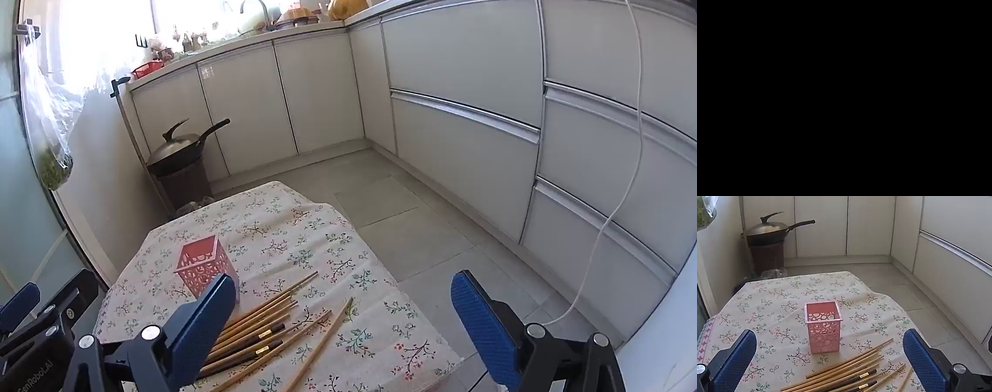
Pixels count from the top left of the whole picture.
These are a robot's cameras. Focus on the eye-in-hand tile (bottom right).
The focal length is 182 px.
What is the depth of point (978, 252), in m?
0.591
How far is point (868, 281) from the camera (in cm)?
128.3
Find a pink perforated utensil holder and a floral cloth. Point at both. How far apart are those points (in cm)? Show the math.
Pink perforated utensil holder: pixel (823, 330), depth ≈ 36.9 cm
Floral cloth: pixel (772, 313), depth ≈ 52.5 cm
Gap in the image plane ≈ 16.2 cm
Depth gap = 52.5 - 36.9 = 15.6 cm
Straight-line distance = sqrt(gap in the image plane^2 + depth gap^2) = sqrt(16.2^2 + 15.6^2) = 22.5 cm
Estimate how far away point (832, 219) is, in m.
1.327
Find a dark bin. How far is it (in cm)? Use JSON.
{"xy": [767, 257], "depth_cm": 111.1}
